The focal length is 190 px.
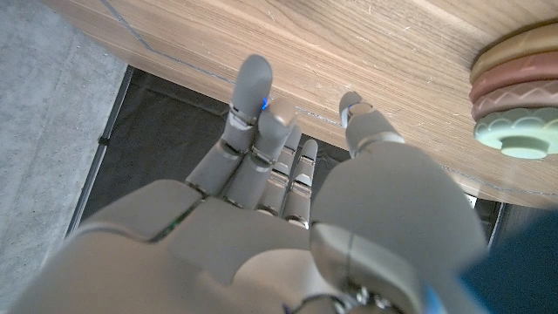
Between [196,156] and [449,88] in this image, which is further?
[196,156]

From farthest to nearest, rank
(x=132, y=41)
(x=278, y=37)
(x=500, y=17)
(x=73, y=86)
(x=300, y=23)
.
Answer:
(x=73, y=86) > (x=132, y=41) > (x=278, y=37) > (x=300, y=23) > (x=500, y=17)

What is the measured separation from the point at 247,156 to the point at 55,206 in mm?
874

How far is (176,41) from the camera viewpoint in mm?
379

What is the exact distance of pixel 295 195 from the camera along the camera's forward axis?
136 millimetres

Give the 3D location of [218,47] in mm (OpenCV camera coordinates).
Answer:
(-113, -191, 345)

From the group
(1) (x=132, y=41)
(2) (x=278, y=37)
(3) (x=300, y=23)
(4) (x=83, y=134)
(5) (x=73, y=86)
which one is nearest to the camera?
(3) (x=300, y=23)

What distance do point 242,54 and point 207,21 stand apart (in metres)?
0.070

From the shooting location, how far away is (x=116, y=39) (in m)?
0.480

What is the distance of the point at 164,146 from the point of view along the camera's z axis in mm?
712

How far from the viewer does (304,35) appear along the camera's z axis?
0.240 meters

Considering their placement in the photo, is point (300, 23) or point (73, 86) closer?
point (300, 23)

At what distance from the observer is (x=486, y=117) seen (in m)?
0.171

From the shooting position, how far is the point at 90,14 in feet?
1.301

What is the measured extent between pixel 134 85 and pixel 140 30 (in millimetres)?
410

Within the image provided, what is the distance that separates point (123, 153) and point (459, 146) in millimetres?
980

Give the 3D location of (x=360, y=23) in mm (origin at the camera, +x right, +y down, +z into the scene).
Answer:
(79, -131, 197)

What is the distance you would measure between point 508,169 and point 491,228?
599 mm

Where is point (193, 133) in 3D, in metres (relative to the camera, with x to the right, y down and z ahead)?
(-0.324, -0.103, 0.716)

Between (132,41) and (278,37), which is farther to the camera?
(132,41)

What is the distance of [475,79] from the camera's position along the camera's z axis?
18.8cm

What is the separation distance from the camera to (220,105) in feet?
2.359

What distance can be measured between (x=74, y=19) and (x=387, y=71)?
0.678 m
